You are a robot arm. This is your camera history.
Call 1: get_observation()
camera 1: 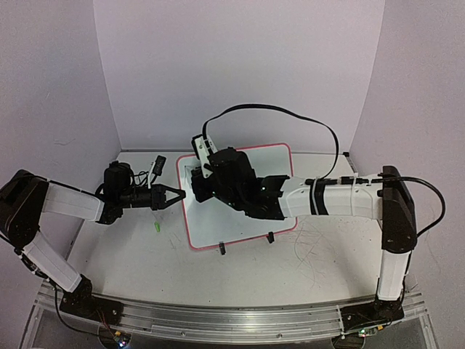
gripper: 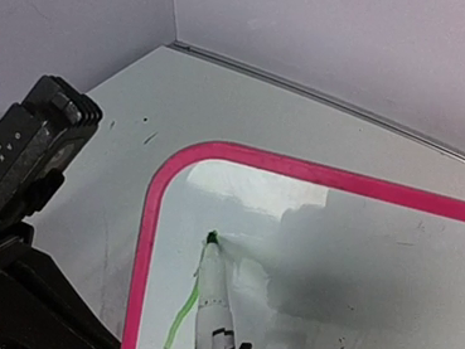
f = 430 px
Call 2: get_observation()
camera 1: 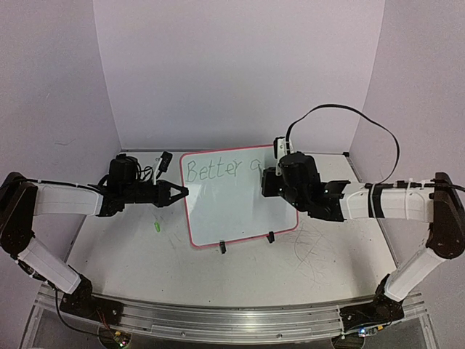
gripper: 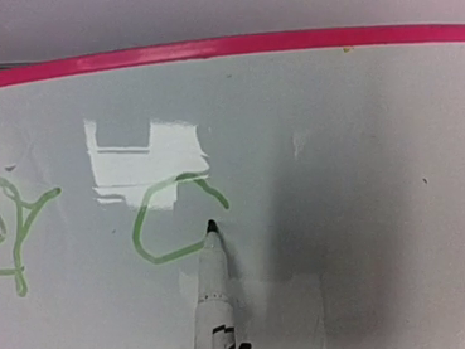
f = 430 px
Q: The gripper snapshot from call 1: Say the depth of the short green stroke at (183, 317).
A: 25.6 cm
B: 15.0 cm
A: B
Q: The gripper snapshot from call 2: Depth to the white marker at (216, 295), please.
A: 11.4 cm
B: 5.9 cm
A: A
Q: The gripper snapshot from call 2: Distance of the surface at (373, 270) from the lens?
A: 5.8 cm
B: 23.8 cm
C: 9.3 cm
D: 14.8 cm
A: D
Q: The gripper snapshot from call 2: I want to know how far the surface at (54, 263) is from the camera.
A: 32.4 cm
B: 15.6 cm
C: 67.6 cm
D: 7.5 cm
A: B
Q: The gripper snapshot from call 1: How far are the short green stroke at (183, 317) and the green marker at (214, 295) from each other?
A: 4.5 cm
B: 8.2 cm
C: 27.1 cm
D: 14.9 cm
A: A
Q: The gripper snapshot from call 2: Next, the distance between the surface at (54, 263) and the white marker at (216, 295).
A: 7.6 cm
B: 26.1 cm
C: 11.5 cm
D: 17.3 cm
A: A
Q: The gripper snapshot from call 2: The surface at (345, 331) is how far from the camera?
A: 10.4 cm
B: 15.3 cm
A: B
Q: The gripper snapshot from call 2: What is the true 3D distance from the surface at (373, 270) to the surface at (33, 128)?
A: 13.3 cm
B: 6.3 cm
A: A
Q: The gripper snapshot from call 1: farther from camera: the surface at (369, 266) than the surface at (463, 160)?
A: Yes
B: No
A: B
